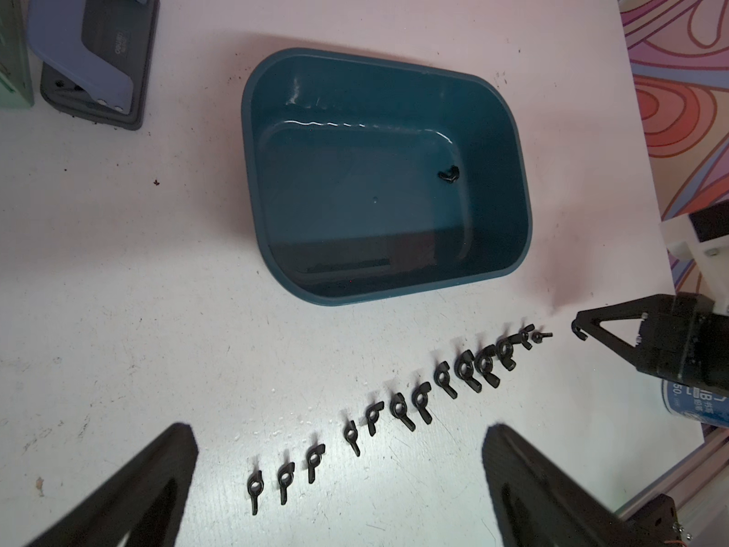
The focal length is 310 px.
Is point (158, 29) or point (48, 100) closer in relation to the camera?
point (48, 100)

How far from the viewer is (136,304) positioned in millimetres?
198

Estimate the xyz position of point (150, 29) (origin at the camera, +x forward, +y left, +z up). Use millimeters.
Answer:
(208, 158, 167)

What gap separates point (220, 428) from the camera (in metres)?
0.216

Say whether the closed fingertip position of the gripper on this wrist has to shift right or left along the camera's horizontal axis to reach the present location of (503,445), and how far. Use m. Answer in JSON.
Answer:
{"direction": "right", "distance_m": 0.047}

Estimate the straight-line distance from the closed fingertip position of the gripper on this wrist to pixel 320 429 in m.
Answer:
0.172

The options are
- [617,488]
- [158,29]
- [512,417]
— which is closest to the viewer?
[158,29]

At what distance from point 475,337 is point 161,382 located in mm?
287

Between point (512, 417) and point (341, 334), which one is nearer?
point (341, 334)

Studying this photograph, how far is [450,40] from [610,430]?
19.27 inches

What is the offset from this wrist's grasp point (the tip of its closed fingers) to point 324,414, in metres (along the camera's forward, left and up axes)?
(0.157, 0.026, -0.060)

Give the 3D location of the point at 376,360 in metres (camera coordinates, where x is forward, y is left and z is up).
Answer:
(0.278, -0.009, -0.073)

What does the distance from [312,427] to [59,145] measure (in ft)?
0.858

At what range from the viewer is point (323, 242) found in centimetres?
26.2

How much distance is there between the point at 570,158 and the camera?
17.12 inches

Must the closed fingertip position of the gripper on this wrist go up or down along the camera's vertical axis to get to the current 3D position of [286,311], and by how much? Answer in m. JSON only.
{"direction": "up", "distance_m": 0.020}

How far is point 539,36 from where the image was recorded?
432 mm

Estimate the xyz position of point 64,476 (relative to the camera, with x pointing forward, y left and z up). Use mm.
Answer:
(174, 187, -118)

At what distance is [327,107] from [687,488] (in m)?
0.689

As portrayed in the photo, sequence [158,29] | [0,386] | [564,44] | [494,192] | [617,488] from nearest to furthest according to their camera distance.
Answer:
[0,386] < [158,29] < [494,192] < [617,488] < [564,44]

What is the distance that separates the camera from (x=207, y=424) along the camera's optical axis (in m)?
0.213

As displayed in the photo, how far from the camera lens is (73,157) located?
188 mm

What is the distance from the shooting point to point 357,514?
0.259m

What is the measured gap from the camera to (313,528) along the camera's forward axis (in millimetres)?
242

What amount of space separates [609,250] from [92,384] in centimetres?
58.9

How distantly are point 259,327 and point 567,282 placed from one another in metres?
0.378

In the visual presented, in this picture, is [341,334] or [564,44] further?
[564,44]
